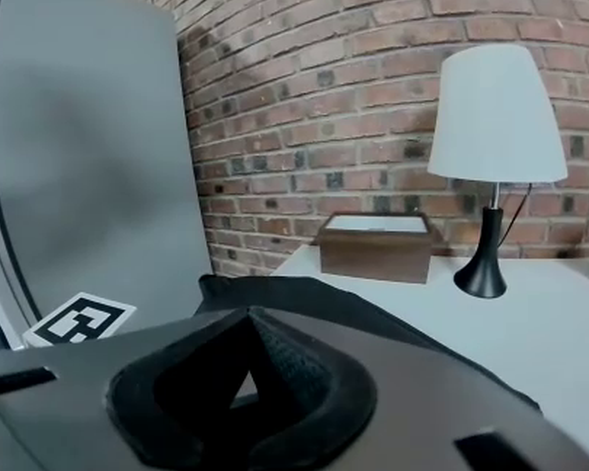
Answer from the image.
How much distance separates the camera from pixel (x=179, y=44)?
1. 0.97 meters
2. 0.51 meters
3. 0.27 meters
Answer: 2.
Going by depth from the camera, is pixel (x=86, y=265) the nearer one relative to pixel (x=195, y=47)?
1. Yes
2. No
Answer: 1.
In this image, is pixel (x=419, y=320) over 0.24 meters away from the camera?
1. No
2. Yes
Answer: 2.
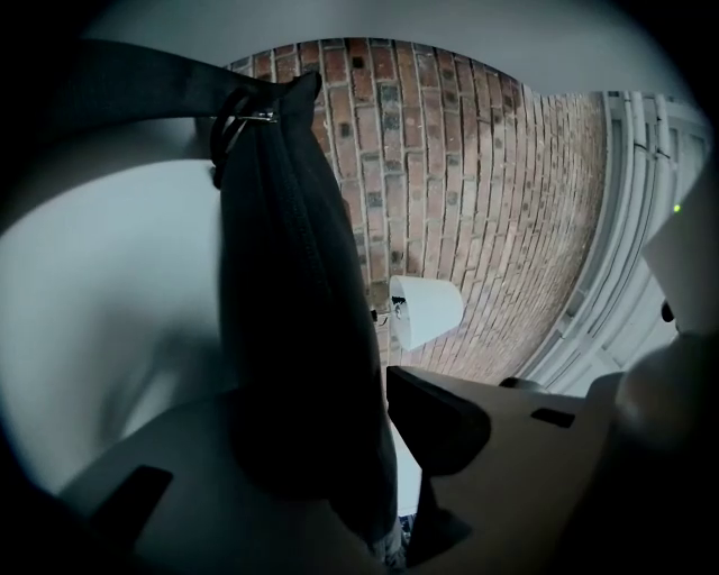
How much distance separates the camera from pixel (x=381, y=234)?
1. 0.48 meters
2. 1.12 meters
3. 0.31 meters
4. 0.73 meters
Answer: 1.
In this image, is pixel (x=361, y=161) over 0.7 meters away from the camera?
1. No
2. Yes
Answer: 1.
